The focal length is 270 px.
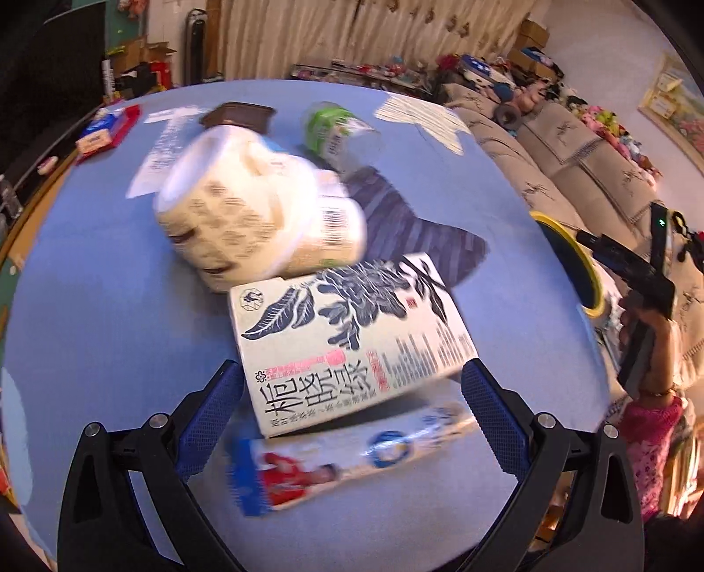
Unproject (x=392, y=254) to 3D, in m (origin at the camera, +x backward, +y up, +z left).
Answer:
(-0.197, 0.026, -0.031)

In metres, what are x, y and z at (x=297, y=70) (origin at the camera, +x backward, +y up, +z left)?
(-1.816, 1.978, 0.468)

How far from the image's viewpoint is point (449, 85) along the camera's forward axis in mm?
1586

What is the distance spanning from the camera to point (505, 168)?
1134 mm

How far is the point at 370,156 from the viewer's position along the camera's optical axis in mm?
244

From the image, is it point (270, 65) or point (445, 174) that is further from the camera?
point (270, 65)

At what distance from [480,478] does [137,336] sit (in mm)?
223

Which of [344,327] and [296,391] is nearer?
[296,391]

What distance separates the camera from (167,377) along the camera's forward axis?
11.6cm

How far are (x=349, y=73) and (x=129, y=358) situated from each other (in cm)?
263.3

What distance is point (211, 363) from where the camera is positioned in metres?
0.127

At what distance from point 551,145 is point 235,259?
212.8cm

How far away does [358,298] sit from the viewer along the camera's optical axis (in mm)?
132

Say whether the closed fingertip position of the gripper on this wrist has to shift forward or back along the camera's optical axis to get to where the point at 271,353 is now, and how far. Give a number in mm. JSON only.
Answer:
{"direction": "back", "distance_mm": 22}

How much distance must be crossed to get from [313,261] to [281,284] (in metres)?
0.022

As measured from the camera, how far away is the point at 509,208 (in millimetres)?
293

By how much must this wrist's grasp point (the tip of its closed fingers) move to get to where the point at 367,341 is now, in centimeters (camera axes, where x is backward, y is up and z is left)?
(0.9, 1.1, -0.8)

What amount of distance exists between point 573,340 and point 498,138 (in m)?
1.607

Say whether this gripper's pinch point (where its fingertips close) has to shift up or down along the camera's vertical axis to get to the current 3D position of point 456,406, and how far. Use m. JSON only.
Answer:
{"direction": "down", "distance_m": 0.023}

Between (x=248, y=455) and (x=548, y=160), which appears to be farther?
(x=548, y=160)

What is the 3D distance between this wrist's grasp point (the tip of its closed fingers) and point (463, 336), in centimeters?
6.3

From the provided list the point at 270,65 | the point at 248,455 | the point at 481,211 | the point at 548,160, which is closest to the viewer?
the point at 248,455

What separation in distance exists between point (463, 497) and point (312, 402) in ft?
0.378

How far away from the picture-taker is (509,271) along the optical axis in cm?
22.5

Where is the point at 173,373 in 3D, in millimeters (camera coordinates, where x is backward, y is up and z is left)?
(-118, -45, 94)

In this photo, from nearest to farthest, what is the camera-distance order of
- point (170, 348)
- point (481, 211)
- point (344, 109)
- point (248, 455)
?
1. point (248, 455)
2. point (170, 348)
3. point (344, 109)
4. point (481, 211)

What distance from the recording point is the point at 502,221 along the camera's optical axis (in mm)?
270
